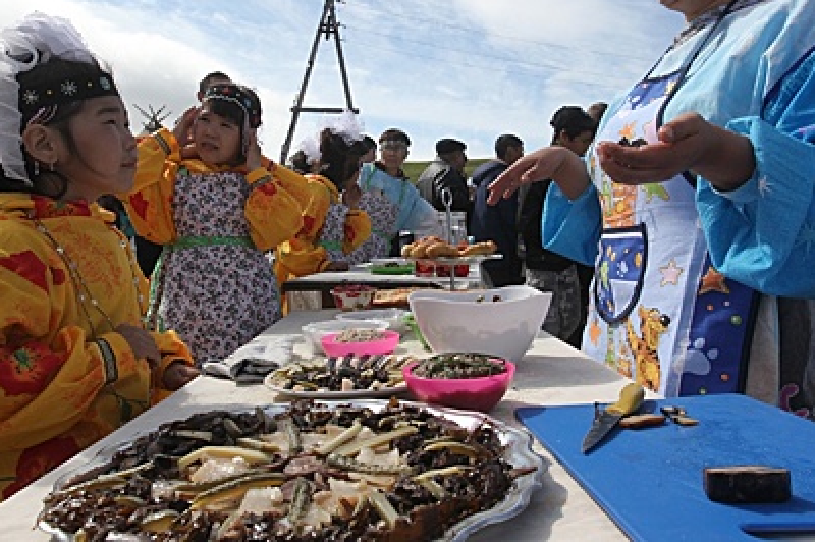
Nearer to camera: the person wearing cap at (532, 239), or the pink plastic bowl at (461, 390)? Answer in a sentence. The nearer one is the pink plastic bowl.
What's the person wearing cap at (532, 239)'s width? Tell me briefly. Probably around 0.42 metres.
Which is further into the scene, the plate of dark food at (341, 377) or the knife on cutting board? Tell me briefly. Farther: the plate of dark food
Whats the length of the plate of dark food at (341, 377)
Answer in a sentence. I'd say 0.24 metres.
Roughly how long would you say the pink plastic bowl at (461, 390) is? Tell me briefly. Best guess, 0.15 metres.
